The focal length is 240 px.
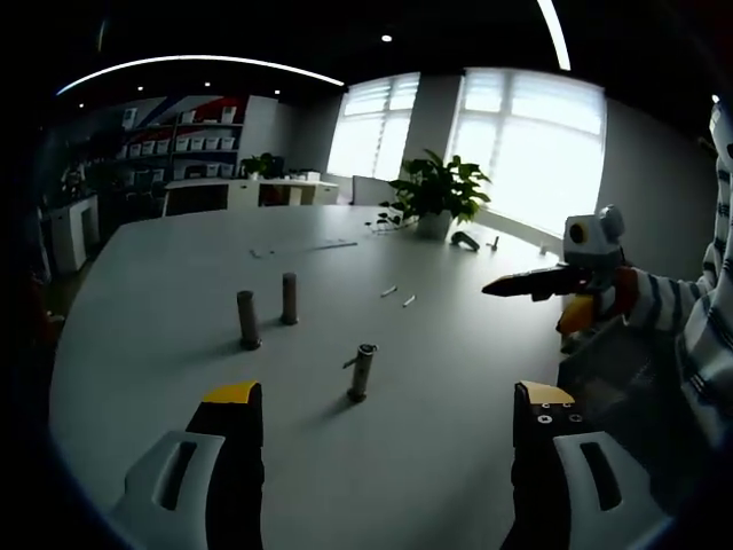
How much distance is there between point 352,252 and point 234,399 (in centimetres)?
54.1

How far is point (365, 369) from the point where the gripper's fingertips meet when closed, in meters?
0.083

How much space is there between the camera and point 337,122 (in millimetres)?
3781

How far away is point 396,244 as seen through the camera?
2.470 feet

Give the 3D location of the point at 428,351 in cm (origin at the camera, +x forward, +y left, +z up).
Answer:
(30.4, -5.9, -9.2)

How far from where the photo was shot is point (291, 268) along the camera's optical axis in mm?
448

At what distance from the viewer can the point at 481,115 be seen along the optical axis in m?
2.171

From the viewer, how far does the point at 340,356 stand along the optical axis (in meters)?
0.265

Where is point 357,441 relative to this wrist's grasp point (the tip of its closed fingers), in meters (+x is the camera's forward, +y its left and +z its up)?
(0.055, 0.025, -0.077)

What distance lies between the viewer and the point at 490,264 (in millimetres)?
788

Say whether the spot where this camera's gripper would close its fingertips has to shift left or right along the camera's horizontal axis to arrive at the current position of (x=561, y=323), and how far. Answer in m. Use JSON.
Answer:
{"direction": "right", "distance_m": 0.139}

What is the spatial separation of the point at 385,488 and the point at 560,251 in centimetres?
257.2

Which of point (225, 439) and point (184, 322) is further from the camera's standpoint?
point (184, 322)

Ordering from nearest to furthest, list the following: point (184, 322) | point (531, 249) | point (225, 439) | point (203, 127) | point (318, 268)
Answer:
point (225, 439) → point (184, 322) → point (318, 268) → point (531, 249) → point (203, 127)

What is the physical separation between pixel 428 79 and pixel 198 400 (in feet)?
11.987

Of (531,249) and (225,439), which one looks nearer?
(225,439)

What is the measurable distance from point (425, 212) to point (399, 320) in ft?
1.950

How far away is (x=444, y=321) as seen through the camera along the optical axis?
15.08 inches

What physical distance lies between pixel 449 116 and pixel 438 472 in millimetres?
3157

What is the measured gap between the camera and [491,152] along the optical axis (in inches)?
87.84

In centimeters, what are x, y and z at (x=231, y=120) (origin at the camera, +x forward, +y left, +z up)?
(333.0, 302.4, 316.8)

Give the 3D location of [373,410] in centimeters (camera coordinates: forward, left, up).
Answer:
(20.5, 0.9, -12.3)

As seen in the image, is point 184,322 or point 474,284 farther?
point 474,284

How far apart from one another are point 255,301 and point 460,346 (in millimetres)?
304

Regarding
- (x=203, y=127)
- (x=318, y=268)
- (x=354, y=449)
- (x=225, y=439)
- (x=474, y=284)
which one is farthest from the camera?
(x=203, y=127)

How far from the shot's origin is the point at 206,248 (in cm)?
45.7

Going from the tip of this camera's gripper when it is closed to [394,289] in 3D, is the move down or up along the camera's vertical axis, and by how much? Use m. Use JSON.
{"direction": "up", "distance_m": 0.042}
